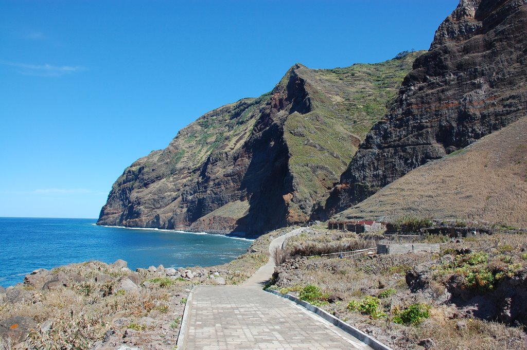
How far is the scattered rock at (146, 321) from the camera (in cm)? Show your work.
Endpoints: (140, 320), (155, 320)
Actual size ≈ 33.4 cm
Size in the image = 155 - 140 = 15 px
Focal length ≈ 410 px
Distance = focal length · actual size / size in the image = 410 · 33.4 / 15 = 912.9 cm
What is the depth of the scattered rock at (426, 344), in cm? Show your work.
Endpoints: (417, 343), (435, 343)
Actual size ≈ 29.3 cm
Size in the image = 435 - 417 = 18 px
Distance = focal length · actual size / size in the image = 410 · 29.3 / 18 = 667.4 cm
